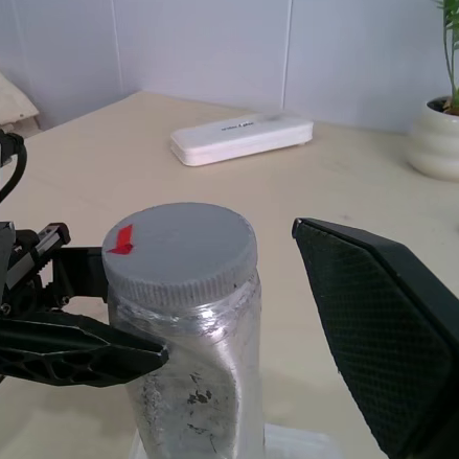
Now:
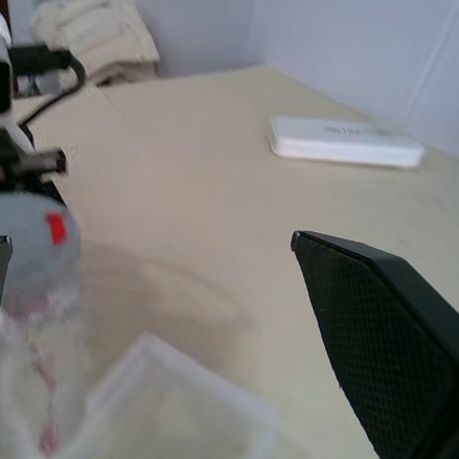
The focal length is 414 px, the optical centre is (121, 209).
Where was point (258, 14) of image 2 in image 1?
[120, 45]
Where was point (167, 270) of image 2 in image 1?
hidden
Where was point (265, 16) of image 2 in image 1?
[127, 46]
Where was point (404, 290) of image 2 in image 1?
on the gripper
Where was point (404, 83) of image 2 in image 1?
[270, 71]
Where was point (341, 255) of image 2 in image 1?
on the gripper
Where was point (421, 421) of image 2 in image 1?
on the gripper
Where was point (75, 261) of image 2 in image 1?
moved
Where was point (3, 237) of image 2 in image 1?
on the gripper
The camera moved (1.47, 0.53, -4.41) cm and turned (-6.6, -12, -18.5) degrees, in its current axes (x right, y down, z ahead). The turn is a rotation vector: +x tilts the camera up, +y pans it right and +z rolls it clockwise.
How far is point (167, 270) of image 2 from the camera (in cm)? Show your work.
Same point in image 1: hidden, so can't triangulate
Estimated depth ≈ 37.5 cm
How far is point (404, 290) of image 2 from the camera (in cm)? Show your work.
Same point in image 1: it moves with the camera, so can't triangulate
Estimated depth ≈ 6.7 cm
